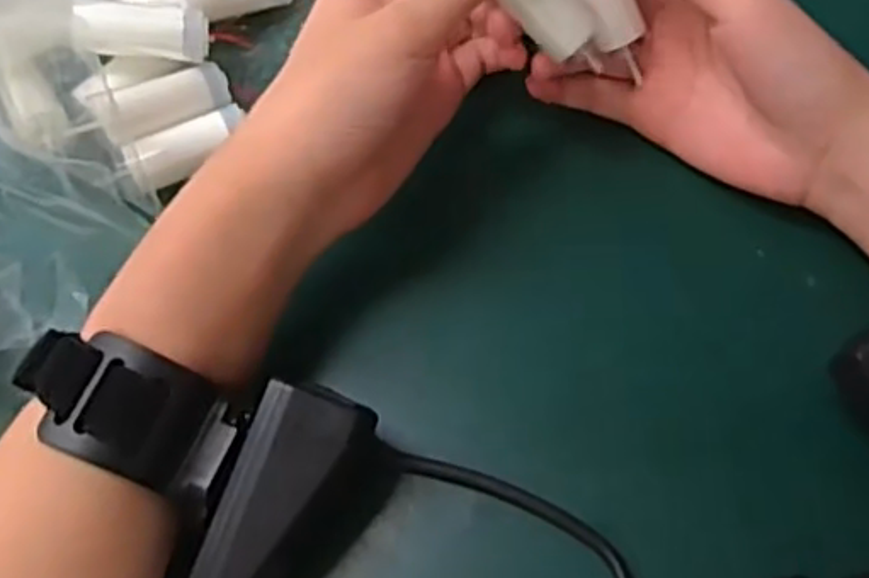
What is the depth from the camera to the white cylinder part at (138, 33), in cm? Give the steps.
Edges: (69, 25), (209, 37)
Physical size parallel to the image plane ≈ 5.4 cm
Size in pixels = √((209 - 69)² + (37 - 25)²) = 141 px
Focal length ≈ 960 px
Distance from the camera = focal length × physical size / size in pixels = 960 × 5.4 / 141 = 36.8 cm
